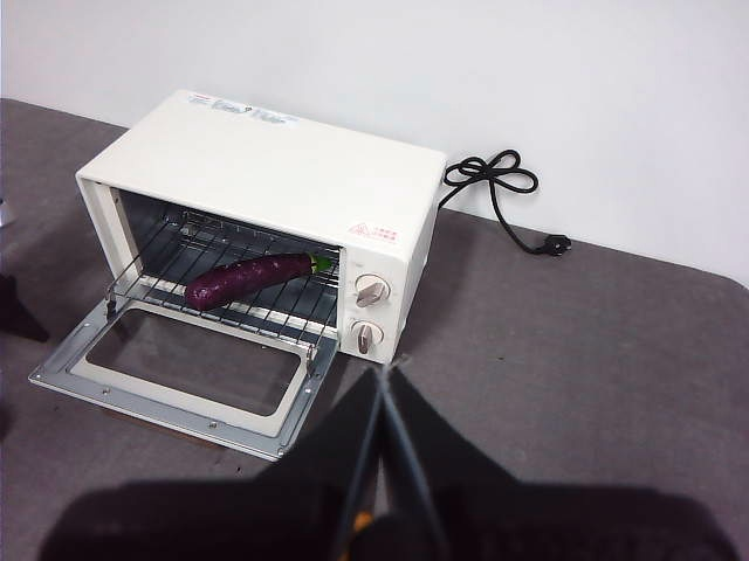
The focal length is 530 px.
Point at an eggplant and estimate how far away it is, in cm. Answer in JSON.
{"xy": [248, 282], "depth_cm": 59.3}
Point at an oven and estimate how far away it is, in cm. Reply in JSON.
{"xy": [270, 164], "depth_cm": 59.7}
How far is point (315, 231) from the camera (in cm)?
52.0
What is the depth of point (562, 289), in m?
0.80
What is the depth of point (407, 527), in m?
0.09
